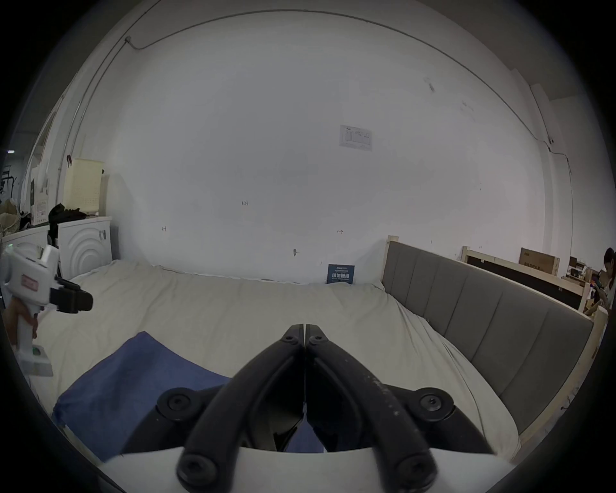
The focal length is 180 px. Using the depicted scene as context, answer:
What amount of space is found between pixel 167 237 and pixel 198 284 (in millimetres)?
541

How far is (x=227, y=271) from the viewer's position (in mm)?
1117

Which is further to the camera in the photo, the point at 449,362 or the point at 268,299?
the point at 268,299

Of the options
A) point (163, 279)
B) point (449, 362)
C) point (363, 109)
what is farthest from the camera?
point (363, 109)

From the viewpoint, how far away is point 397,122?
1.022 m

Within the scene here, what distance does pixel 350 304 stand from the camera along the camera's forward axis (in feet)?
2.678

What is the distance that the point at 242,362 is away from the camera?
40.9 centimetres

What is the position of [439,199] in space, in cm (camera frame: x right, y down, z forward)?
(100.8, -36.4, 113.0)

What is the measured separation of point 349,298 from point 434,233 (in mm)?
886

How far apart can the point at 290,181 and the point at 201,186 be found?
1.940 feet

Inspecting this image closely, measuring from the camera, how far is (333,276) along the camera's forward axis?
46.08 inches

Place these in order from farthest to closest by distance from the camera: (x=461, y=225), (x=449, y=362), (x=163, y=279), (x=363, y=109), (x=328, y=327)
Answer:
(x=461, y=225) > (x=363, y=109) > (x=163, y=279) > (x=328, y=327) > (x=449, y=362)

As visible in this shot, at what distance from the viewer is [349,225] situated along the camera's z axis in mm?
1126

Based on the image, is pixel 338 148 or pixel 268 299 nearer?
pixel 268 299

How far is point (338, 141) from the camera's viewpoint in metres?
1.033

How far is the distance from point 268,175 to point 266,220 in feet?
0.908

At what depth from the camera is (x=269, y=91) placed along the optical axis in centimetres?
93.1

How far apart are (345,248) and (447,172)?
1062 mm

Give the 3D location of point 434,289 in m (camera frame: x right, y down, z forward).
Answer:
(0.496, 0.165, 0.593)

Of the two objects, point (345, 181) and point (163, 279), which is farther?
point (345, 181)

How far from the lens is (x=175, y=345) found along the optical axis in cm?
39.5

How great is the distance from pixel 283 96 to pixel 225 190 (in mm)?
750

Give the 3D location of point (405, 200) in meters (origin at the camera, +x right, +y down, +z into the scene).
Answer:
(0.669, -0.324, 1.119)
